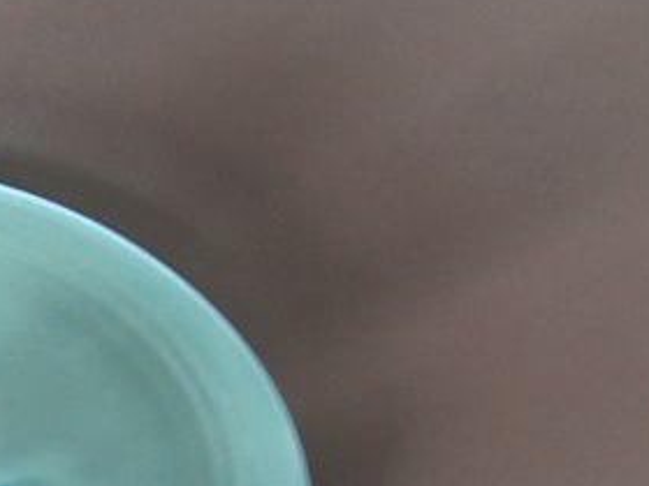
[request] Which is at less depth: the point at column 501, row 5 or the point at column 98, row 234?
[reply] point at column 98, row 234
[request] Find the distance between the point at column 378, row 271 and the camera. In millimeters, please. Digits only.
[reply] 228
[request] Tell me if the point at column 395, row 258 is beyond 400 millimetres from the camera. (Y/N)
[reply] N
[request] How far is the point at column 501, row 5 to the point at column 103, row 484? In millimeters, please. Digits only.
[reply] 150
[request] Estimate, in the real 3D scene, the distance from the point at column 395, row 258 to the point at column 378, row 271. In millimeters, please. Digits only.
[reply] 5
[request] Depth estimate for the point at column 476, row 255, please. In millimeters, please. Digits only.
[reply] 233
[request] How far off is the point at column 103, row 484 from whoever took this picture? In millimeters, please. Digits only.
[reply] 222
